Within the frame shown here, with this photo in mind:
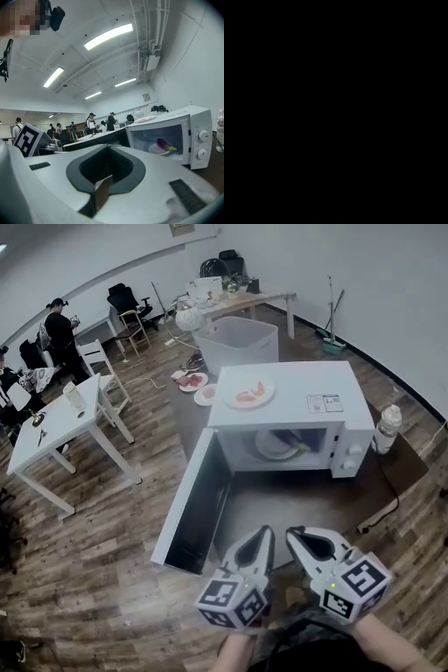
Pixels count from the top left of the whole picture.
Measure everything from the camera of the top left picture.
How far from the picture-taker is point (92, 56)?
6.744 ft

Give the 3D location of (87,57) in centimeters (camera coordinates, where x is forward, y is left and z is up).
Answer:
(203.4, 91.7, 210.4)

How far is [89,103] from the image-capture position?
5094 mm

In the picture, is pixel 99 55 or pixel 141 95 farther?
pixel 141 95

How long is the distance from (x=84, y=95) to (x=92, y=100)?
2.843 feet

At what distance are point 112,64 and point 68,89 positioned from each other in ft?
9.31

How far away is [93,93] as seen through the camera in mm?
4347

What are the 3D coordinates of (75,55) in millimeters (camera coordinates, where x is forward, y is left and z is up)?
(1763, 1288, 2057)

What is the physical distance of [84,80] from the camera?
314.9 cm

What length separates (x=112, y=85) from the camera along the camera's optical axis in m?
4.30

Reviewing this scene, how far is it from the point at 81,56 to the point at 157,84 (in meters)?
3.99

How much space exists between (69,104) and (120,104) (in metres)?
3.40

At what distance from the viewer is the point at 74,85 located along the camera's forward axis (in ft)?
10.57

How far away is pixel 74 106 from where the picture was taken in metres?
4.13

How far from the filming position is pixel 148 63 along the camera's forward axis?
215.4cm

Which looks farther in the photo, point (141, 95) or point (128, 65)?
point (141, 95)
